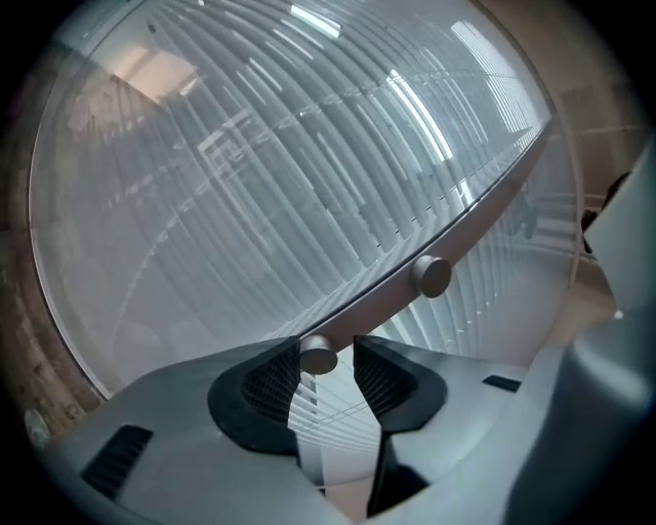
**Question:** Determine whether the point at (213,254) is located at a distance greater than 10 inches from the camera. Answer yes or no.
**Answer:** No

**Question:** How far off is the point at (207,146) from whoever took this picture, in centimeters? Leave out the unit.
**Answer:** 10.1

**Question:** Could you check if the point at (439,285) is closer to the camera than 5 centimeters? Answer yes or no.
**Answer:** No

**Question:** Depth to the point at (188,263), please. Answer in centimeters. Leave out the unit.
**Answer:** 11.8

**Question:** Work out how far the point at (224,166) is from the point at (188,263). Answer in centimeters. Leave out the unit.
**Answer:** 9.7

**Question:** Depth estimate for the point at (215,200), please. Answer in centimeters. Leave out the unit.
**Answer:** 11.6

